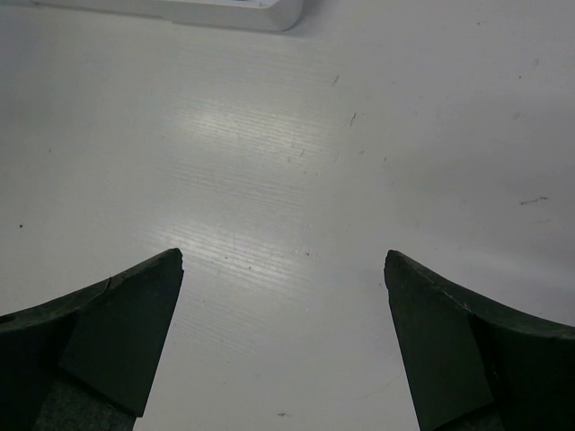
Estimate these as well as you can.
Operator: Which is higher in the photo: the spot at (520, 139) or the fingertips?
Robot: The spot at (520, 139)
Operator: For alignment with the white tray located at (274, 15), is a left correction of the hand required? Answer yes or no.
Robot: Yes
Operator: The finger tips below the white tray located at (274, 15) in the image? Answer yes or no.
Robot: Yes
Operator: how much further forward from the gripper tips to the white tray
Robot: Roughly 220 mm
